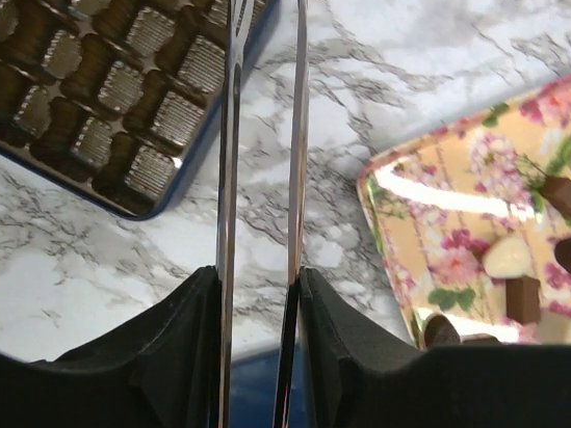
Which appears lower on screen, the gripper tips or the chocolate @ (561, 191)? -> the gripper tips
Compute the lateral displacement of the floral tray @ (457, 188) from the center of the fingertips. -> right by 5.7 inches
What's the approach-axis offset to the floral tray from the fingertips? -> approximately 5.4 inches
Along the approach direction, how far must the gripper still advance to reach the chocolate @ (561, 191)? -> approximately 4.9 inches
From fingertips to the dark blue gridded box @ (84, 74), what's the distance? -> approximately 7.8 inches
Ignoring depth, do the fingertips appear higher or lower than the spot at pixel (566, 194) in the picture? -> lower
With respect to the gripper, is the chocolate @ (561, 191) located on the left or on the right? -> right
